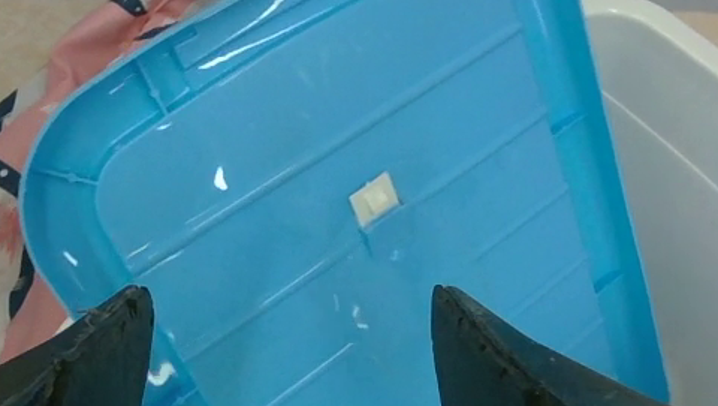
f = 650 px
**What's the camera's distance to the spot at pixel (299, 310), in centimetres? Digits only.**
25.4

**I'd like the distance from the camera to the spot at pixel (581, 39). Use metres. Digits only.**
0.289

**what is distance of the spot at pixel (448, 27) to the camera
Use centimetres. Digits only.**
26.1

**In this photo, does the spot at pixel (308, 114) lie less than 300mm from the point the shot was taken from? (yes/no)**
yes

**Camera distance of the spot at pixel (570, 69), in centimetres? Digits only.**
29.9

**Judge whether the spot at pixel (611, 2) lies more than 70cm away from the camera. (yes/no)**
no

